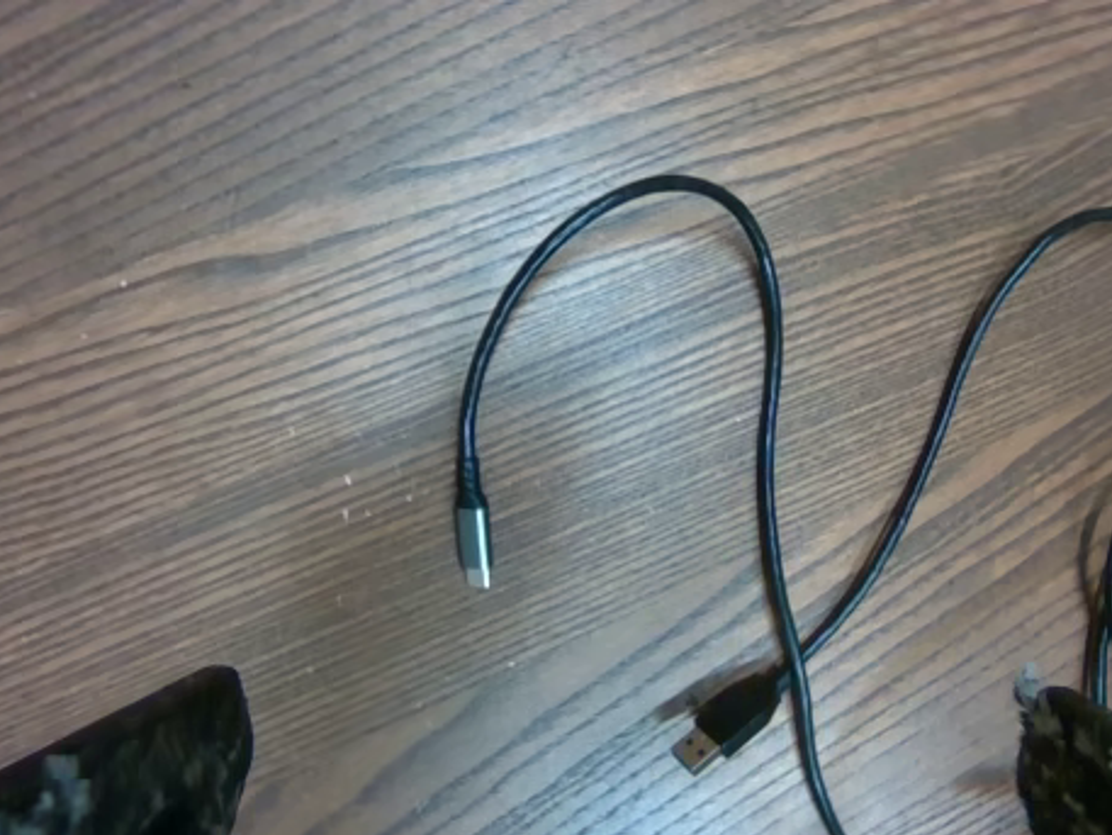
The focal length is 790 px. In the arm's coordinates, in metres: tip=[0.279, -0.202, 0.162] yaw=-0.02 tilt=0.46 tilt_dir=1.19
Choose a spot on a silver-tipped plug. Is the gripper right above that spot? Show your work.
Silver-tipped plug: at (475, 544)
Where the gripper would land: (554, 527)
Error right in the picture ~ -0.026 m
Error up in the picture ~ -0.005 m
Picture right, in the arm's axes = (cos(yaw), sin(yaw)) = (cos(-0.02), sin(-0.02)) = (1.000, -0.020)
Picture up, in the arm's axes = (-sin(yaw), cos(yaw)) = (0.020, 1.000)
Move = error right * picture right + error up * picture up = -0.026 * (1.000, -0.020) + (-0.005) * (0.020, 1.000) = (-0.026, -0.004) m
Target = tip + move = (0.279, -0.202) + (-0.026, -0.004) = (0.253, -0.206) m
Distance to move = sqrt((-0.026)**2 + (-0.004)**2) = 0.026 m
Lined up (within 0.02 m)? 0.026 >= 0.02, so no
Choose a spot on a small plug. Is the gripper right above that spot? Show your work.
Small plug: at (733, 714)
Where the gripper would land: (554, 527)
Error right in the picture ~ 0.061 m
Error up in the picture ~ -0.066 m
Picture right, in the arm's axes = (cos(yaw), sin(yaw)) = (cos(-0.02), sin(-0.02)) = (1.000, -0.020)
Picture up, in the arm's axes = (-sin(yaw), cos(yaw)) = (0.020, 1.000)
Move = error right * picture right + error up * picture up = 0.061 * (1.000, -0.020) + (-0.066) * (0.020, 1.000) = (0.060, -0.067) m
Target = tip + move = (0.279, -0.202) + (0.060, -0.067) = (0.339, -0.269) m
Distance to move = sqrt(0.060**2 + (-0.067)**2) = 0.090 m
Lined up (within 0.02 m)? 0.090 >= 0.02, so no
